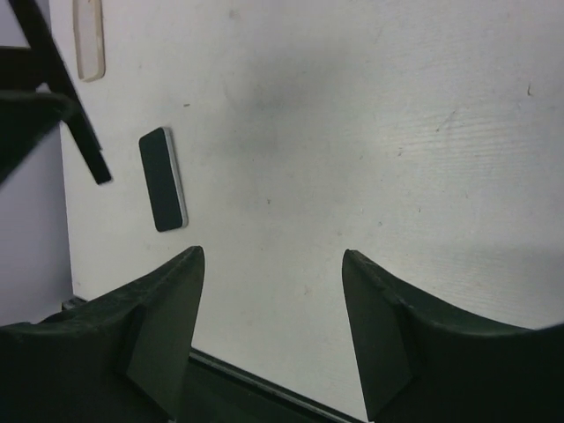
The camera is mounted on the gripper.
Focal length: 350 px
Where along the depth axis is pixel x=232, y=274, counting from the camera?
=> Maybe 0.442 meters.
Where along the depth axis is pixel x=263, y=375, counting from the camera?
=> Maybe 0.428 meters.
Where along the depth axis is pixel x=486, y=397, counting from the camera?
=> Maybe 0.053 meters.
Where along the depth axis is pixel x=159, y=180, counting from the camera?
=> Maybe 0.497 meters.
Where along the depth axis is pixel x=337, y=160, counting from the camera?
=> Maybe 0.341 meters.
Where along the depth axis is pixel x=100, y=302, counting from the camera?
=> Maybe 0.085 meters.
